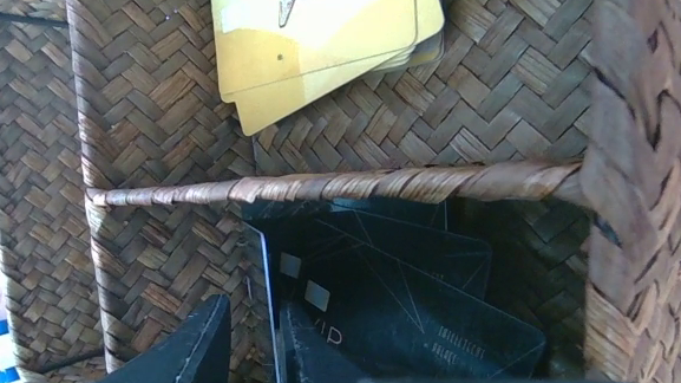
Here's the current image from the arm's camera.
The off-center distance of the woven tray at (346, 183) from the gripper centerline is 20 mm right.
